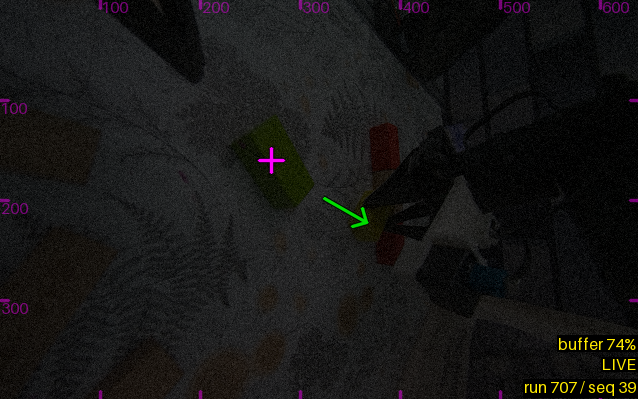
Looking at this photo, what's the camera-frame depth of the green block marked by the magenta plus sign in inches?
6.3
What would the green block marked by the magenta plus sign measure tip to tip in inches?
2.4
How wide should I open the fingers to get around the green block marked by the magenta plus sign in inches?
1.6
